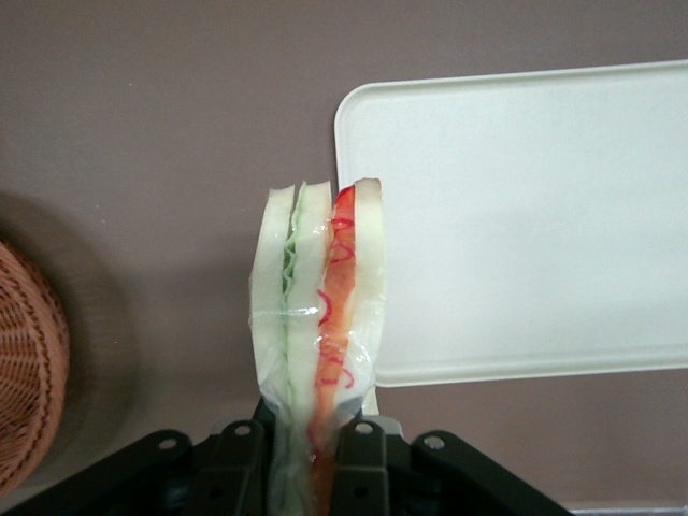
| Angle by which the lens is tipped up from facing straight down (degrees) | 9 |
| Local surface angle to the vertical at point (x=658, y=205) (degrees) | 90 |
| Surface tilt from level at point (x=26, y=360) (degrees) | 2 |
